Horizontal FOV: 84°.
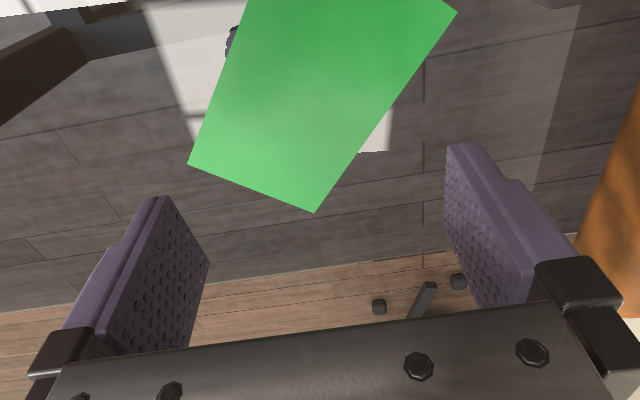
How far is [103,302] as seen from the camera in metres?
0.090

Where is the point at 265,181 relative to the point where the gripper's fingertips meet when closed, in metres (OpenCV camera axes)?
(-0.029, -0.015, 0.075)

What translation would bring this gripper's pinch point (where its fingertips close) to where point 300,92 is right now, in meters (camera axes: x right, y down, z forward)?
(-0.007, -0.056, 0.041)

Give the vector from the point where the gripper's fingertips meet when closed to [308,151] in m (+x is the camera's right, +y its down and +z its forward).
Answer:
(-0.004, -0.030, 0.063)

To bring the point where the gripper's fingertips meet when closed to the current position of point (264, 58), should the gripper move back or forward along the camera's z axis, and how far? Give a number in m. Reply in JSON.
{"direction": "forward", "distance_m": 0.030}

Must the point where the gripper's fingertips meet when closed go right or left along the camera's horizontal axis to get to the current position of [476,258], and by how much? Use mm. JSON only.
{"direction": "right", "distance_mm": 47}

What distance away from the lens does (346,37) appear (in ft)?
0.515

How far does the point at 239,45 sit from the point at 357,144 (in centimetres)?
7.6

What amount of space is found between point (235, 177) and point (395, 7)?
118 mm

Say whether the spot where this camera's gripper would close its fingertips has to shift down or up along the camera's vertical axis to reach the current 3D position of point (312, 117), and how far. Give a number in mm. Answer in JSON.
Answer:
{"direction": "up", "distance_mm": 46}

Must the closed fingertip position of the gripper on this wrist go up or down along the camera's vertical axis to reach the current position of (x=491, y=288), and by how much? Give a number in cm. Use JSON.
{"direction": "down", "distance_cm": 2.0}

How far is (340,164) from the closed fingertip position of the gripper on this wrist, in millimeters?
74

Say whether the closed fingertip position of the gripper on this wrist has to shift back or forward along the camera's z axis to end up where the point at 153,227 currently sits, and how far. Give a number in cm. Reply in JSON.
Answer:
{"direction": "back", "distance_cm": 2.0}

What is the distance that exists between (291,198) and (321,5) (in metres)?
0.106

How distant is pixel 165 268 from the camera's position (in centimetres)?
11.3

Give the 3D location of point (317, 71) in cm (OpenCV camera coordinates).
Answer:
(-0.1, -6.0, 16.6)

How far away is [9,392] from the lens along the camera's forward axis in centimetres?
219.7

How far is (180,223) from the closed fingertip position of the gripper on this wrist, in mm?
48

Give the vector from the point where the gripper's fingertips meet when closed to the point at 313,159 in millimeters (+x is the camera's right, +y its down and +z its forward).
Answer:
(-1, -26, 66)

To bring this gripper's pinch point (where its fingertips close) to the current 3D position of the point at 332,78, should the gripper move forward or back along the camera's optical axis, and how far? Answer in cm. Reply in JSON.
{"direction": "forward", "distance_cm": 3.7}
